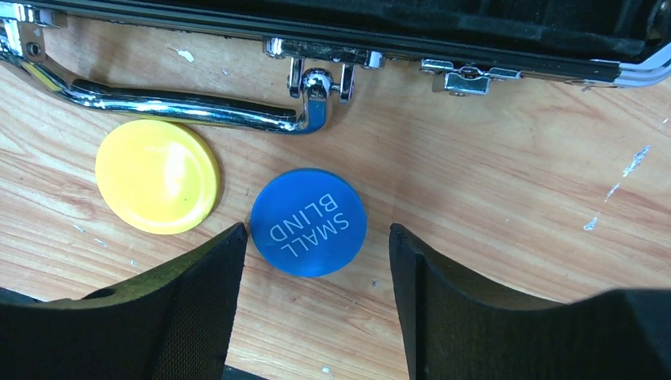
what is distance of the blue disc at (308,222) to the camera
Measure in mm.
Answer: 143 mm
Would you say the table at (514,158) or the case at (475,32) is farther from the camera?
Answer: the table
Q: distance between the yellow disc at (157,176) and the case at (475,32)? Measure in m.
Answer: 0.126 m
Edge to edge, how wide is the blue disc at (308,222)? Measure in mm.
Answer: 49 mm
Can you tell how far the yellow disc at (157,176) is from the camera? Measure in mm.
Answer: 140 mm
